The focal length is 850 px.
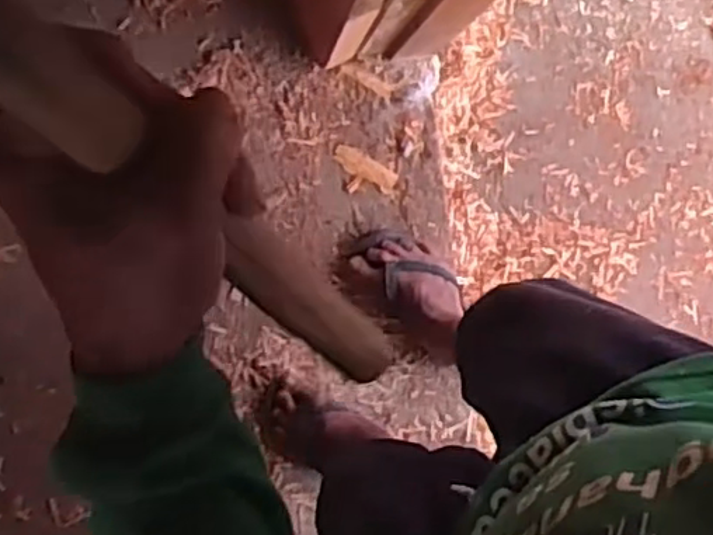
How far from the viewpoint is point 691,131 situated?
1418 millimetres

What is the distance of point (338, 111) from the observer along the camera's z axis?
1.27 meters

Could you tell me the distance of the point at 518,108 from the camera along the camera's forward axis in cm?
137.3

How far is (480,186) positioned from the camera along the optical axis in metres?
1.37

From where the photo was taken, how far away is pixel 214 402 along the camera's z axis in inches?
12.57

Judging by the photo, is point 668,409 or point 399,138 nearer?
point 668,409

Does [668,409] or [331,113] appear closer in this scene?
[668,409]

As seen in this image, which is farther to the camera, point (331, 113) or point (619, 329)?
point (331, 113)

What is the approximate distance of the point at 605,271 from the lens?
140.8 centimetres

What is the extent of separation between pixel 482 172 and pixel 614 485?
41.18 inches

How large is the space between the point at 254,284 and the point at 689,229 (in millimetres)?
1244

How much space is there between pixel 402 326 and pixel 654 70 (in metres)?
0.61

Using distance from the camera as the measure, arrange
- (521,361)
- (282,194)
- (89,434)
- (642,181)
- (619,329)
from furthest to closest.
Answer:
(642,181) → (282,194) → (521,361) → (619,329) → (89,434)

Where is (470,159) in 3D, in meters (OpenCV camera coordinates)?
(0.183, -0.173, 1.364)

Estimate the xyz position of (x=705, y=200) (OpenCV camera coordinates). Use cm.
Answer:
(58.9, -11.4, 142.6)

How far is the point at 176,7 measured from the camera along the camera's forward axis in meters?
1.21

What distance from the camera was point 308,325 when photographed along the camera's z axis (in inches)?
14.63

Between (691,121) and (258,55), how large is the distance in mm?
726

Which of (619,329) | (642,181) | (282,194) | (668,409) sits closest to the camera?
(668,409)

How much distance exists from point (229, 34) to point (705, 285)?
2.884ft

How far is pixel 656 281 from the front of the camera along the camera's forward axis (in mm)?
1420

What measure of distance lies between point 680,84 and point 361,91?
55.1 cm

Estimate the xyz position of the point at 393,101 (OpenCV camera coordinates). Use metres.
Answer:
(0.055, -0.247, 1.271)
